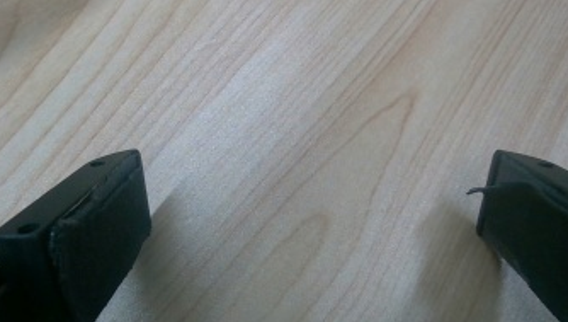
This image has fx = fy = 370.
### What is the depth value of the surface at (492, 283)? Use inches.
about 4 inches

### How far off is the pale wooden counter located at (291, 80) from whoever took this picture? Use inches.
about 5 inches

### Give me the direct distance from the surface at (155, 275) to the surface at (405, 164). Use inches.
about 3 inches

